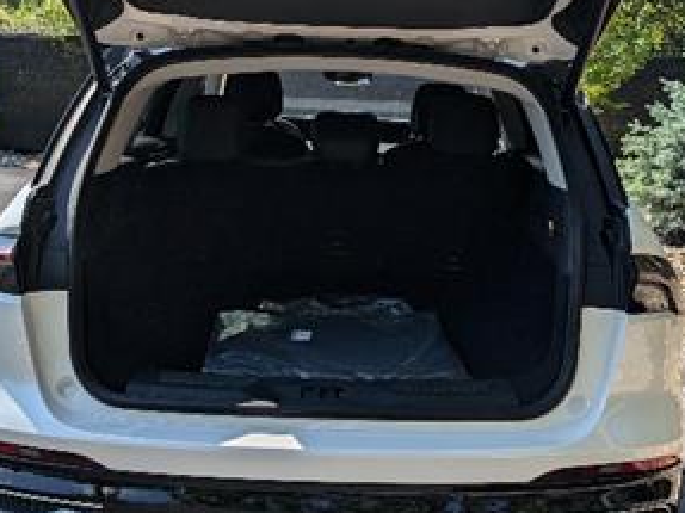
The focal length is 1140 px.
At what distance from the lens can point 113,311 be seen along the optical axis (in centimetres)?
327

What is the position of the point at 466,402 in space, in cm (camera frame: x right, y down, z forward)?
(30, 35, 278)

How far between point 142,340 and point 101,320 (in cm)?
32

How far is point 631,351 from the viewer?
110 inches

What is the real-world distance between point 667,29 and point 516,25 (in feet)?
70.8

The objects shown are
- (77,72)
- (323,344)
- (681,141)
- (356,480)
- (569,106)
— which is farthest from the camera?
(77,72)

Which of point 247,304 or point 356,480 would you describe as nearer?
point 356,480

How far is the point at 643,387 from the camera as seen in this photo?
2765 mm

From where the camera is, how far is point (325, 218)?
4.32 metres

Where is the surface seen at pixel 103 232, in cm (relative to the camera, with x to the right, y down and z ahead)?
(-67, -7, 324)

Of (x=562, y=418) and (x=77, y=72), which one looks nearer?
(x=562, y=418)

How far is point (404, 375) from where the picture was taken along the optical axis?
148 inches

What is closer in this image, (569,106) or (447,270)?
(569,106)

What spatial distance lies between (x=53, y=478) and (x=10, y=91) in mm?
12943

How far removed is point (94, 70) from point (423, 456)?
1.45m

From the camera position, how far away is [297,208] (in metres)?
4.28

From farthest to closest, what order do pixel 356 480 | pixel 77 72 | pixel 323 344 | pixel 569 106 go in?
1. pixel 77 72
2. pixel 323 344
3. pixel 569 106
4. pixel 356 480

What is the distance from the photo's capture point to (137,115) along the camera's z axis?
3482 millimetres

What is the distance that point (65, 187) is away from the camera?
3023 mm

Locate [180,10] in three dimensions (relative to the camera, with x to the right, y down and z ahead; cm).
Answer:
(-48, -72, 330)

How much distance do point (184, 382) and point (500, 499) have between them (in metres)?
0.85

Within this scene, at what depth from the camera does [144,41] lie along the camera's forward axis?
3.39 m

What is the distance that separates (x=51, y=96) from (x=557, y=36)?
40.4 feet
